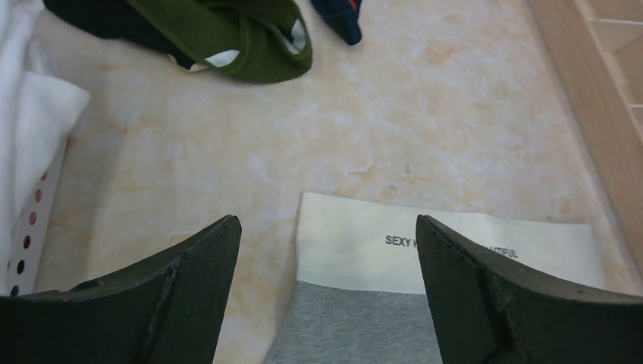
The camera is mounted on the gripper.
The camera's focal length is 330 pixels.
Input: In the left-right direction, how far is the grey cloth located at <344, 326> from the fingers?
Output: Right 0.013 m.
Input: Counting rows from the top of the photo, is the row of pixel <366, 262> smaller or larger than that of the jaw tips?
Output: Larger.
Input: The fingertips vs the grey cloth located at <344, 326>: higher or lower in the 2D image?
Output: Higher.
